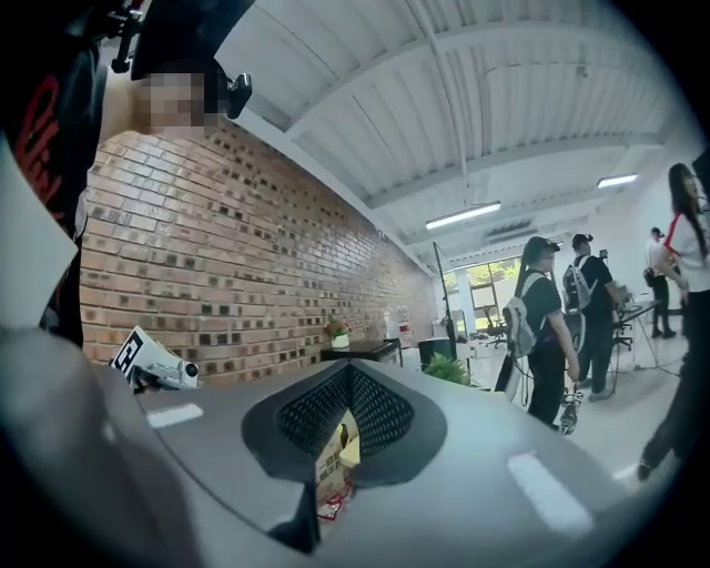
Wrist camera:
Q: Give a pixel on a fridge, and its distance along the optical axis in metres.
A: This image doesn't seem to have a fridge in it.
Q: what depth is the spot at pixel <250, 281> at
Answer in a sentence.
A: It's roughly 0.755 m from the lens.
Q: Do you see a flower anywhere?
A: yes
